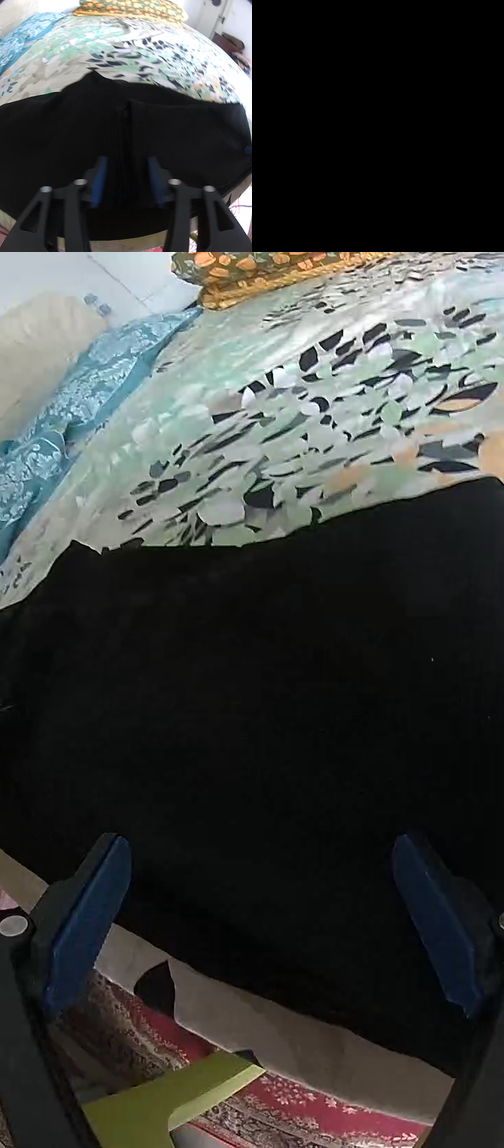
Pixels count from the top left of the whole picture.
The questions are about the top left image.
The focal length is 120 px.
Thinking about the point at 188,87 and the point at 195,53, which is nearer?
the point at 188,87

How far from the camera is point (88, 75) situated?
0.636ft

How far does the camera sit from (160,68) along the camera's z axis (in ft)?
0.96

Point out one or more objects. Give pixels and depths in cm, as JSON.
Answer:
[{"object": "black fabric pants", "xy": [108, 126], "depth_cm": 14.4}]

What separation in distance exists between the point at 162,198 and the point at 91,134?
105 millimetres

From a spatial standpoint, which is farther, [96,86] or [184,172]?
[96,86]

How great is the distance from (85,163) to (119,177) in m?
0.04

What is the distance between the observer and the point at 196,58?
37.1 cm

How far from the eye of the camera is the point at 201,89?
0.848 ft

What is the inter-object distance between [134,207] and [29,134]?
0.16 m

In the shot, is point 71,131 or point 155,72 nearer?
point 71,131

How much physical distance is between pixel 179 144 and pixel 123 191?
0.299ft

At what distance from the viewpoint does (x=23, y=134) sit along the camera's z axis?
4.77 inches

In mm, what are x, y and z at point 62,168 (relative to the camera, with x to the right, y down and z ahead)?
(-72, 47, 114)

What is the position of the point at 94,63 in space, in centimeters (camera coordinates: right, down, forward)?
(-8.4, -16.6, 27.8)

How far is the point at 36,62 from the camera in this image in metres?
0.27

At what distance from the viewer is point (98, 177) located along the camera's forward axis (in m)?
0.08

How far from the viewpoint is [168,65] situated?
0.31 metres
